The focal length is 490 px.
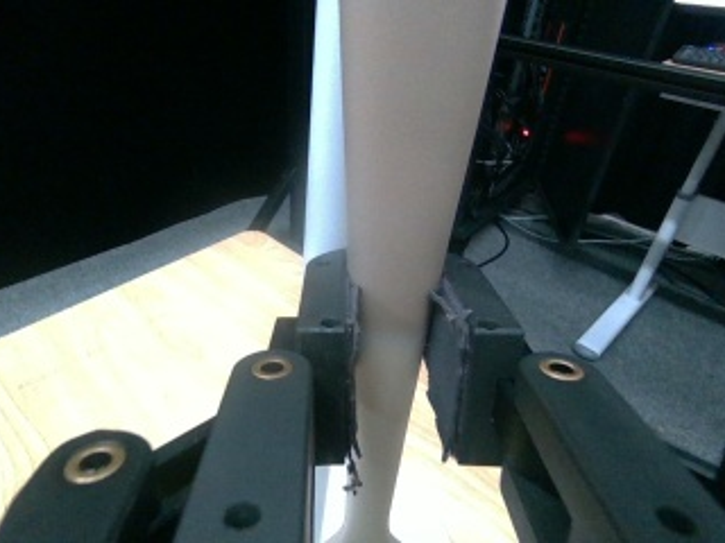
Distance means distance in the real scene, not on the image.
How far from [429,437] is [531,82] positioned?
1.746 meters

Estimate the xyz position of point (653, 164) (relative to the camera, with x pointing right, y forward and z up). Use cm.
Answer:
(106.8, 185.2, 39.6)

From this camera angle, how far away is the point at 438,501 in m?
0.388

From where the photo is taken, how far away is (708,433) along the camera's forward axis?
125.2cm

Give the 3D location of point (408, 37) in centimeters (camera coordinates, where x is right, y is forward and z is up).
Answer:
(0.6, 6.2, 2.9)

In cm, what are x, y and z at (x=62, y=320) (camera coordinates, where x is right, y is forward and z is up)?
(-32.2, 51.1, -5.2)

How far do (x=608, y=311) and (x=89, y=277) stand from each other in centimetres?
158.0

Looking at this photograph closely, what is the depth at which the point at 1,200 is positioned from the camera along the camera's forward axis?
112.8 centimetres

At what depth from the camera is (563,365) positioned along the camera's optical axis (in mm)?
73

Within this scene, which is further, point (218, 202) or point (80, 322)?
point (218, 202)

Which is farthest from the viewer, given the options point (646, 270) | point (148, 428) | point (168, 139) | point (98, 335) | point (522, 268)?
point (522, 268)

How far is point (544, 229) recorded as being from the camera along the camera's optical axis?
79.06 inches

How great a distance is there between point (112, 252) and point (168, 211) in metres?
0.230

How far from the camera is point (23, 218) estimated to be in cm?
117.9

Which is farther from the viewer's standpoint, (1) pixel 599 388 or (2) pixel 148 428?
(2) pixel 148 428

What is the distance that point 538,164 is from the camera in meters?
2.043

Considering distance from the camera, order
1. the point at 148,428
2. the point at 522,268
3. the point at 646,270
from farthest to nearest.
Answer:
the point at 522,268 > the point at 646,270 > the point at 148,428

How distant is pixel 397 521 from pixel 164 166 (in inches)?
50.58

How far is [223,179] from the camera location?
1.562 meters

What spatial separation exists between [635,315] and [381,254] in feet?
5.790

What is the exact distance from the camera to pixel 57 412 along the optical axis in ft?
1.370

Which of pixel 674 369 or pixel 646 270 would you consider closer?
pixel 674 369

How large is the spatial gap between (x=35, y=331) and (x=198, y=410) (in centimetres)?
21.1
